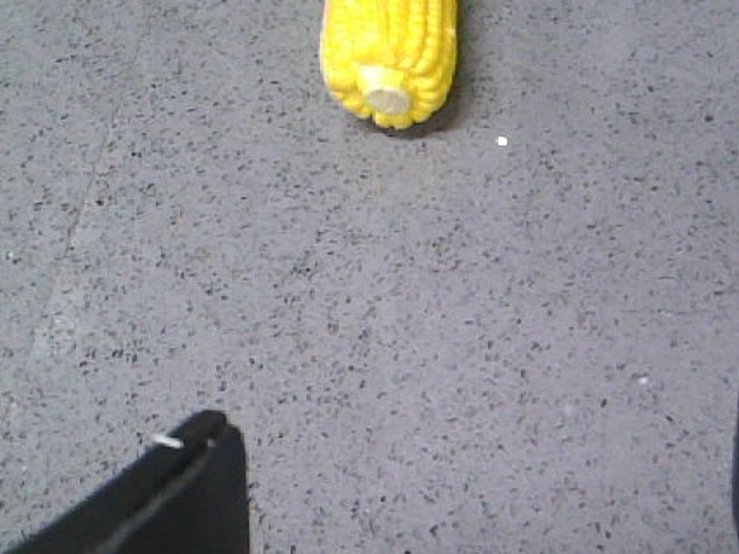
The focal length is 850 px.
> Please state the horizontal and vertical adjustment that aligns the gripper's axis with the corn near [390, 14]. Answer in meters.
0.037 m to the left / 0.036 m up.
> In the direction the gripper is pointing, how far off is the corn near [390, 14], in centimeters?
22.0 cm.
